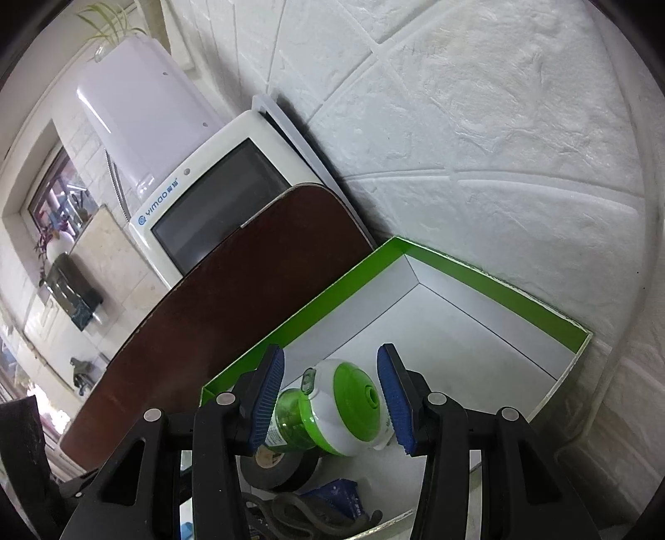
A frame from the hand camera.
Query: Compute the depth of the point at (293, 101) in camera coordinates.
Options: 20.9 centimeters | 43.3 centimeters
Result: 20.9 centimeters
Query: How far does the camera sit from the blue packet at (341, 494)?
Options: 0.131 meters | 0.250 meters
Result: 0.131 meters
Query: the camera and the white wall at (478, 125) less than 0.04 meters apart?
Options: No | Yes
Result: No
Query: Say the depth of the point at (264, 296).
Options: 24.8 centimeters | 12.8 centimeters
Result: 24.8 centimeters
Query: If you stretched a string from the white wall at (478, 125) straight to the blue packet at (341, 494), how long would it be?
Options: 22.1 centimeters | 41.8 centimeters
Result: 22.1 centimeters
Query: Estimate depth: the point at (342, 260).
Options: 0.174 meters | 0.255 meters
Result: 0.255 meters
